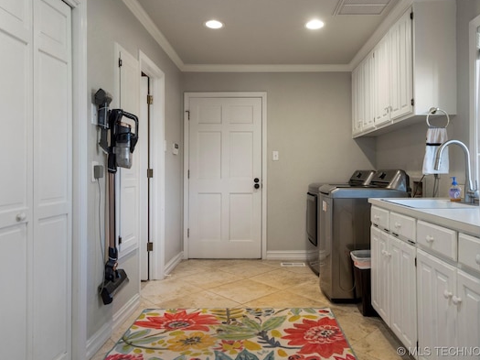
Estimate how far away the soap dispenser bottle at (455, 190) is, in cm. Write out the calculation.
Edge pixels: (455, 176), (454, 201)
Real span ≈ 16.9 cm
Span in the image = √((455 - 454)² + (201 - 176)²) = 25 px
Focal length ≈ 320 px
Depth = focal length × real span / span in the image = 320 × 16.9 / 25 = 216.3 cm
